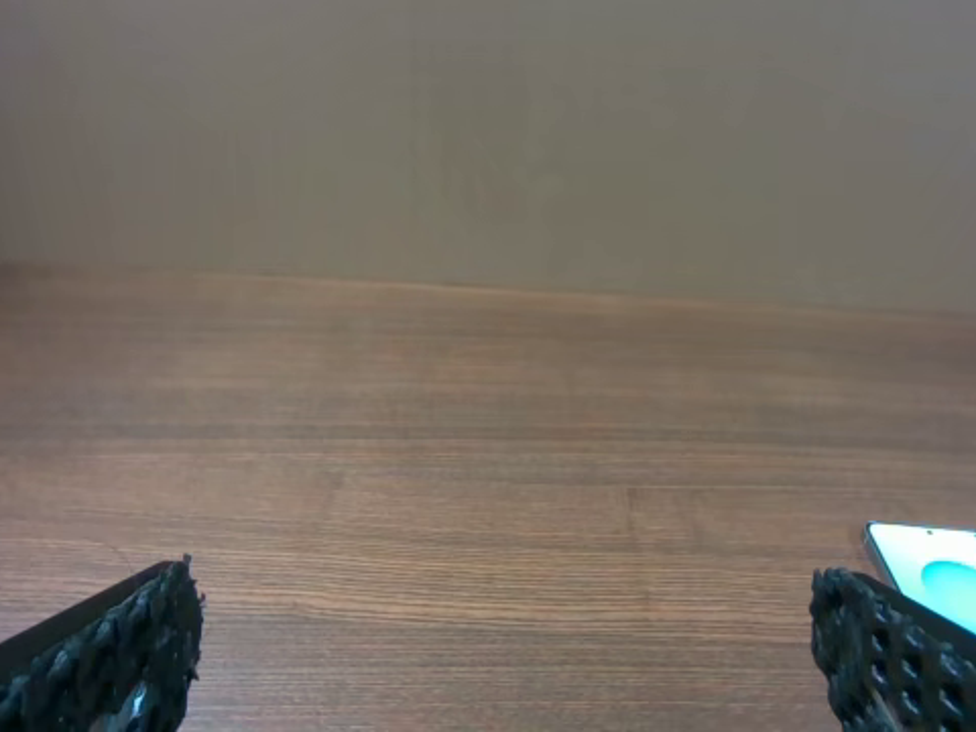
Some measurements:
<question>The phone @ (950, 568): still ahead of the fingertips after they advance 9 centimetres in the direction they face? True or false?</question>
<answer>True.</answer>
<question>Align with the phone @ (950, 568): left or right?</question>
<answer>Right.</answer>
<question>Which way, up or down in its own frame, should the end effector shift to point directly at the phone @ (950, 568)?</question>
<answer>Down.</answer>
